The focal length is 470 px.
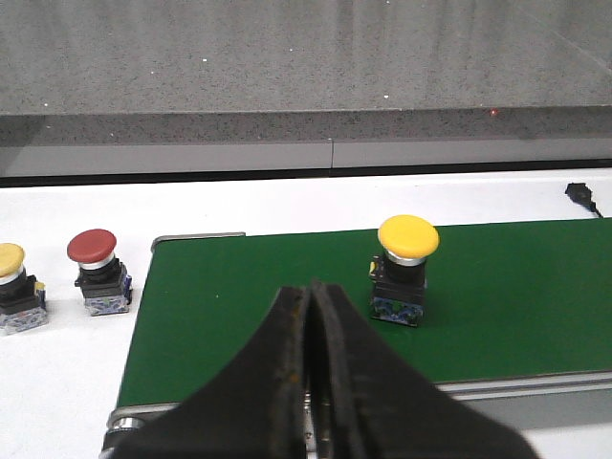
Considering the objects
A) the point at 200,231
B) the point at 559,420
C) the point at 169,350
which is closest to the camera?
the point at 169,350

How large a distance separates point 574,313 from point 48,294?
1.473 feet

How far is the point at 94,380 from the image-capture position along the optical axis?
37.6 centimetres

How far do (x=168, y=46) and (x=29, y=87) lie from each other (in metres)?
0.197

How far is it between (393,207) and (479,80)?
0.664 feet

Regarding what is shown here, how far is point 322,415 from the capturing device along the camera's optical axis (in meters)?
0.101

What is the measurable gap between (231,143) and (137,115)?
0.358 feet

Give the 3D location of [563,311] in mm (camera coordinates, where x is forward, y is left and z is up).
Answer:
(343, -186, -75)

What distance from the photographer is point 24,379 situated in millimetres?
375

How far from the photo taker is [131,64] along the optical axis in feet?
2.064

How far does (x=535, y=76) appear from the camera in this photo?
607 millimetres

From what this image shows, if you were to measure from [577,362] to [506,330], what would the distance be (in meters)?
0.046

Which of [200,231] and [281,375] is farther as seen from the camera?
[200,231]

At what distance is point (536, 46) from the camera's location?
2.267 ft

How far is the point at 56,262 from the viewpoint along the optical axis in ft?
1.567

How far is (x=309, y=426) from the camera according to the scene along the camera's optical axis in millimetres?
213

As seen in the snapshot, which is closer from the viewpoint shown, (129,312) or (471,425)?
(471,425)

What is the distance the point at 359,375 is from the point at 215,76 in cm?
57.8

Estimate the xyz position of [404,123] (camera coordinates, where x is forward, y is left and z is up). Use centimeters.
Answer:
(55.0, -11.5, 9.9)

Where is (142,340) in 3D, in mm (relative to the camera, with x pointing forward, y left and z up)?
(322, 112, -91)

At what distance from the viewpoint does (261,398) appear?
6.6 centimetres

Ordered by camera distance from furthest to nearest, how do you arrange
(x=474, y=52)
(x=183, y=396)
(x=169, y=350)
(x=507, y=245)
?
(x=474, y=52) > (x=507, y=245) > (x=169, y=350) > (x=183, y=396)

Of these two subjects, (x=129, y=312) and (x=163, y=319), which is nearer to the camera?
(x=163, y=319)
